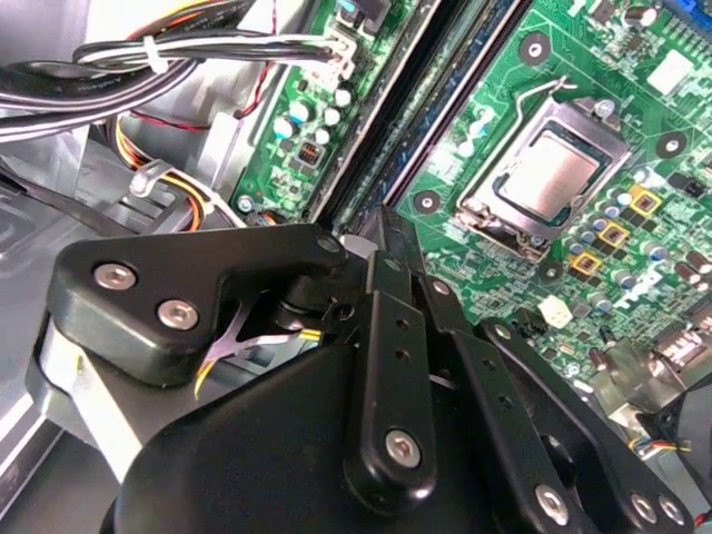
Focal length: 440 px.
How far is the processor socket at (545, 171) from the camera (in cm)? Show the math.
Physical size ~ 6.7 cm
Edges: (488, 238), (593, 117)
Size in the image = sqrt((593 - 488)**2 + (238 - 117)**2) = 160 px
Depth = focal length * physical size / size in the image = 440 * 6.7 / 160 = 18.4 cm
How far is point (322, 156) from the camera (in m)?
0.19
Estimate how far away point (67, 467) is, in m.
0.18
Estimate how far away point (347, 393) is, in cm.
8.0
